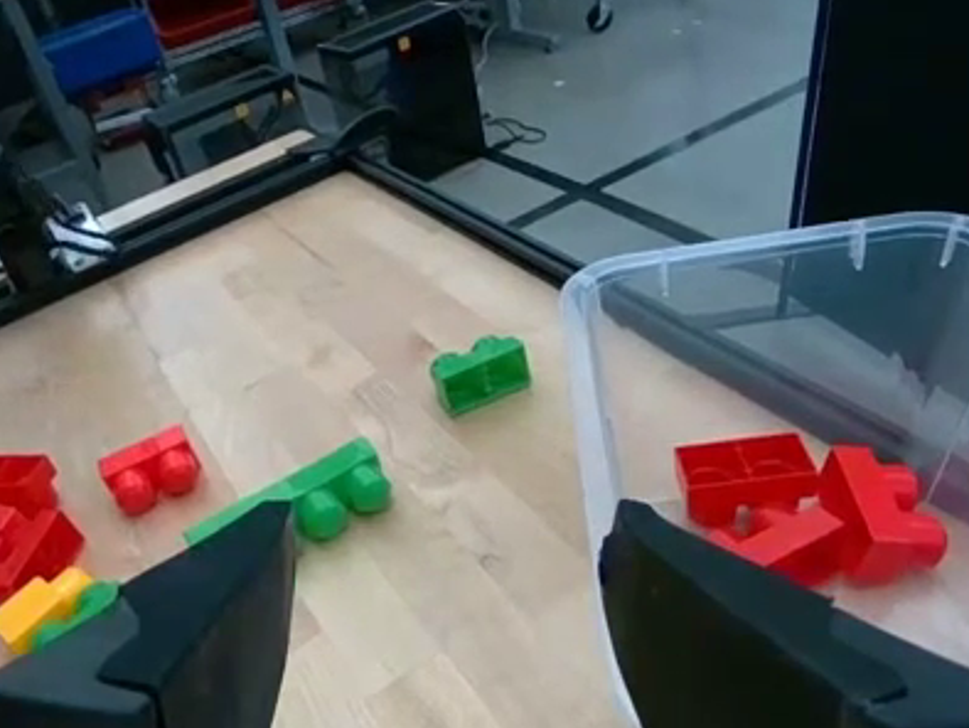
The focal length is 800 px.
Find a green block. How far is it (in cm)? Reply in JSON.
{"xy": [483, 375], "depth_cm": 54.3}
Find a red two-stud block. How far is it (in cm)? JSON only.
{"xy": [893, 537], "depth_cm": 35.9}
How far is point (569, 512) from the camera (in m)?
0.460
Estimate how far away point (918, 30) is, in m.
1.273
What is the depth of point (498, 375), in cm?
54.7
